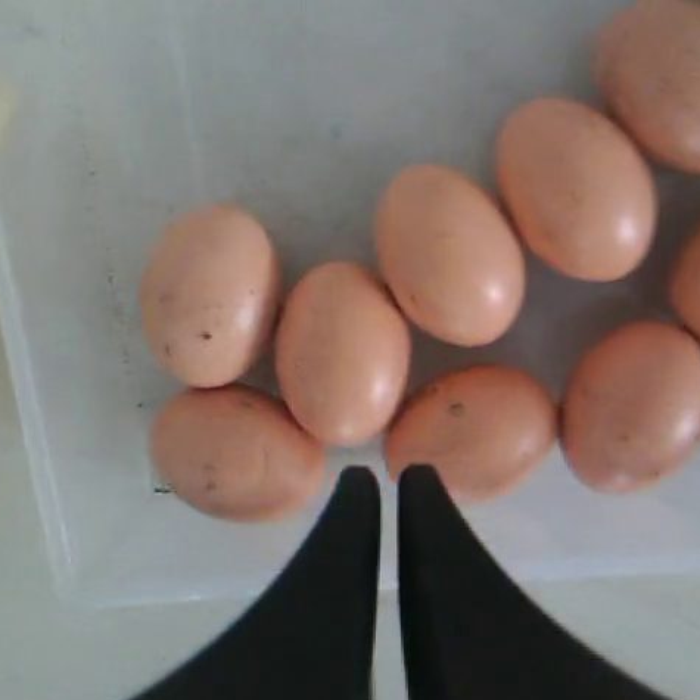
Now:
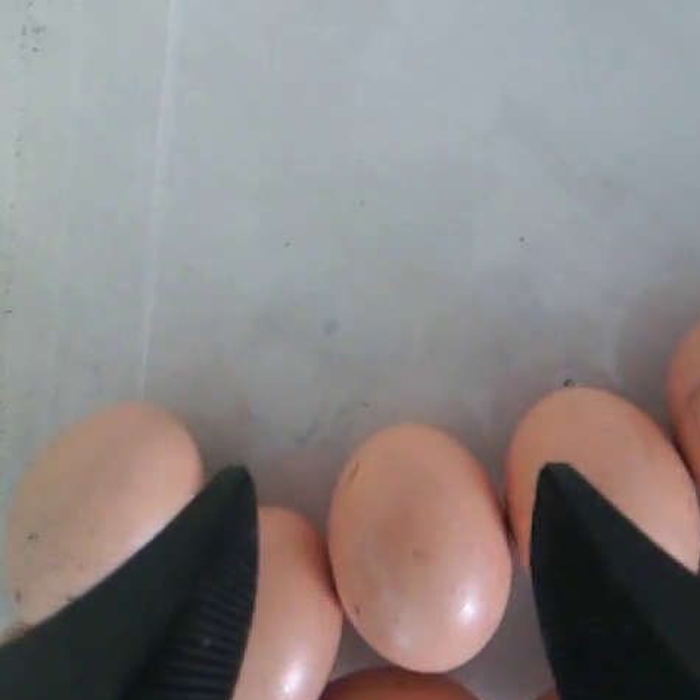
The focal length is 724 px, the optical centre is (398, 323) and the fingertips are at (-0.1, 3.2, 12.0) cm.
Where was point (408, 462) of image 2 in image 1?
[422, 186]
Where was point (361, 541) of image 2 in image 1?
[403, 255]
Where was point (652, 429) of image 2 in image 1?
[593, 111]
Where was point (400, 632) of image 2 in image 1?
[450, 317]
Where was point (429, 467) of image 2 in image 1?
[438, 186]
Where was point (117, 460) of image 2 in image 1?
[210, 236]
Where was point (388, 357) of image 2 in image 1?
[387, 144]
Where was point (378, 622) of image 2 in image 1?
[431, 313]
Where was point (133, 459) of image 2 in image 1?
[221, 234]
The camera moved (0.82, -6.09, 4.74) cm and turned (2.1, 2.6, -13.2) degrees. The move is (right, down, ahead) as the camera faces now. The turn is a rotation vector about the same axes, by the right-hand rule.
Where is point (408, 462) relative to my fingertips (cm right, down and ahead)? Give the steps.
In image 1: (422, 186)
Lens distortion: small
With the camera's turn undone = (422, 186) rotated by (-2.1, -2.6, 13.2) degrees = (417, 219)
Parallax in y = 219 - 462 = -243 px
Pixels from centre = 219 - 323 = -104 px
Depth = (focal length * move down - pixels from centre * move ahead) / parallax = (724 * (-6.09) - (-104) * 4.74) / (-243) = (-4409.16 - (-492.96)) / (-243) = -3916.2 / (-243) = 16.1 cm
Right of the camera = (x - centre x) * depth / focal length = (408 - 398) * 16.1 / 724 = 0.2 cm
Down from the camera = (y - centre y) * depth / focal length = (462 - 323) * 16.1 / 724 = 3.1 cm
Offset = (right, down, depth) - fingertips = (0.2, 3.1, 16.1) - (-0.1, 3.2, 12.0) = (0.3, -0.1, 4.1) cm
Would the fingertips close on that exact spot? no
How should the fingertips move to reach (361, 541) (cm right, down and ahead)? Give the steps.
In image 1: (403, 255)
Lens distortion: small
With the camera's turn undone = (403, 255) rotated by (-2.1, -2.6, 13.2) degrees = (383, 281)
Parallax in y = 281 - 541 = -260 px
Pixels from centre = 281 - 323 = -42 px
Depth = (focal length * move down - pixels from centre * move ahead) / parallax = (724 * (-6.09) - (-42) * 4.74) / (-260) = (-4409.16 - (-199.08)) / (-260) = -4210.08 / (-260) = 16.2 cm
Right of the camera = (x - centre x) * depth / focal length = (361 - 398) * 16.2 / 724 = -0.8 cm
Down from the camera = (y - centre y) * depth / focal length = (541 - 323) * 16.2 / 724 = 4.9 cm
Offset = (right, down, depth) - fingertips = (-0.8, 4.9, 16.2) - (-0.1, 3.2, 12.0) = (-0.7, 1.7, 4.2) cm
Would the fingertips close on that exact spot? no
